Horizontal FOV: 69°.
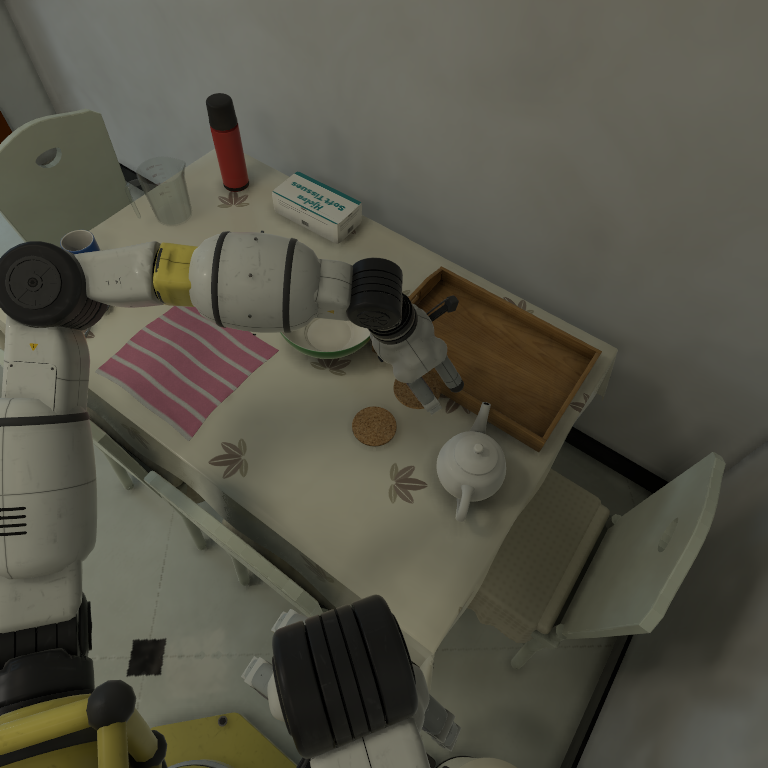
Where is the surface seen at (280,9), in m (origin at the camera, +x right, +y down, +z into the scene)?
(-0.285, -1.033, 1.546)

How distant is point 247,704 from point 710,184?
1.772 m

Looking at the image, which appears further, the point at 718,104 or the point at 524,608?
the point at 524,608

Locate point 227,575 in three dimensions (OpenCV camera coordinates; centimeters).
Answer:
(-50.0, 61.2, 179.2)

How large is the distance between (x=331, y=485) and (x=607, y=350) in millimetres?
767

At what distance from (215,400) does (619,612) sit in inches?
37.15

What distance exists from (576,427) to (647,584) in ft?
3.436

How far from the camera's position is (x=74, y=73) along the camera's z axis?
242.0cm

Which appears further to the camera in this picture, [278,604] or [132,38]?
[132,38]

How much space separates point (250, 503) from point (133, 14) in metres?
1.801

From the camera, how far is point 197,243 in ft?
5.070

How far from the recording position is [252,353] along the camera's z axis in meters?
1.351

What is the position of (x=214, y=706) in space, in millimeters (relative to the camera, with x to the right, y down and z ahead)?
(-482, 918, 1595)

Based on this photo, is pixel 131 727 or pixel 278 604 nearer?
pixel 131 727

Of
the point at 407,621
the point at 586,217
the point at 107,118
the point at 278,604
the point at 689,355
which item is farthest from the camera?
the point at 107,118

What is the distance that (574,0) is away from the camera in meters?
1.109

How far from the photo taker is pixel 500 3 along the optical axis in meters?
1.195

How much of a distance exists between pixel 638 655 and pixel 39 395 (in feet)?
5.146

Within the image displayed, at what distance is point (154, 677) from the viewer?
162.8 centimetres

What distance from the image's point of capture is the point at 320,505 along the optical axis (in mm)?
1151

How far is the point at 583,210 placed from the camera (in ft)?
4.640

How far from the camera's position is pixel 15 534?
29.43 inches

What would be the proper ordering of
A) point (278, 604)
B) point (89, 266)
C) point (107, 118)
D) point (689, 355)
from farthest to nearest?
point (107, 118)
point (278, 604)
point (689, 355)
point (89, 266)
